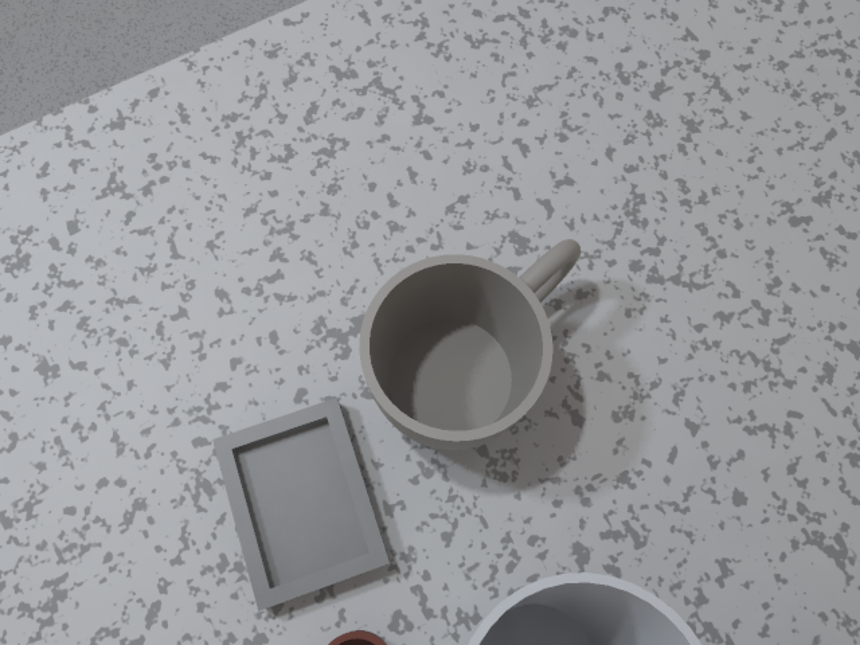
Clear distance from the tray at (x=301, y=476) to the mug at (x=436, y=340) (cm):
1.8
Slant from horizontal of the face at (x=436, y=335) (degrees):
0
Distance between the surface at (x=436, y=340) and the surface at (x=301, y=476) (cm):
9.1
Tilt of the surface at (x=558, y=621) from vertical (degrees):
89
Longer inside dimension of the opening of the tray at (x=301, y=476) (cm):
6.4
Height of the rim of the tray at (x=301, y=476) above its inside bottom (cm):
0.8
